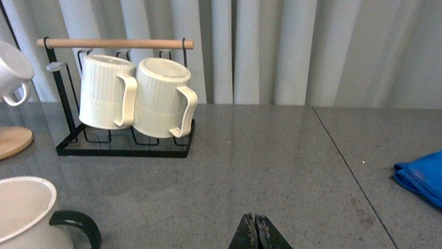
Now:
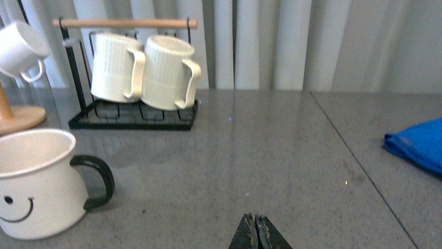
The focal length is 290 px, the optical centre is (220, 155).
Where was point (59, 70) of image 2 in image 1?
[48, 84]
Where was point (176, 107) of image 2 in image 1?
[171, 135]
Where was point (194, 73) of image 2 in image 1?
[190, 101]
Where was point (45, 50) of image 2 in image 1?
[29, 72]
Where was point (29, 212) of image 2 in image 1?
out of view
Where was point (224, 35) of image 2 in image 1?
[223, 48]
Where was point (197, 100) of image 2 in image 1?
[193, 121]
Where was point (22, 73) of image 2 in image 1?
[5, 97]
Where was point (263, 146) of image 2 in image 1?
[264, 177]
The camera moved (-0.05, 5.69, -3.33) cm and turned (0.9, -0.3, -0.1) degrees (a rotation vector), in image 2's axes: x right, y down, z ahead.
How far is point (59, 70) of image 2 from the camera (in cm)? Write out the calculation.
Match in image 1: (48, 84)
Lens distortion: small
With the camera's turn undone = (48, 84) rotated by (-0.9, 0.3, 0.1) degrees = (51, 89)
Shift in y = 89 - 70 = 19 px
Pixels from centre = 89 - 155 = -66 px
Depth = (focal length * move down - pixels from centre * move ahead) / shift = (290 * 5.69 - (-66) * (-3.33)) / 19 = (1650.1 - 219.78) / 19 = 1430.32 / 19 = 75.3 cm
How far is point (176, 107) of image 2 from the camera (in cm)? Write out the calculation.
Match in image 1: (171, 135)
Lens distortion: small
With the camera's turn undone = (171, 135) rotated by (-0.9, 0.3, 0.1) degrees = (173, 140)
Shift in y = 140 - 107 = 33 px
Pixels from centre = 140 - 155 = -15 px
Depth = (focal length * move down - pixels from centre * move ahead) / shift = (290 * 5.69 - (-15) * (-3.33)) / 33 = (1650.1 - 49.95) / 33 = 1600.15 / 33 = 48.5 cm
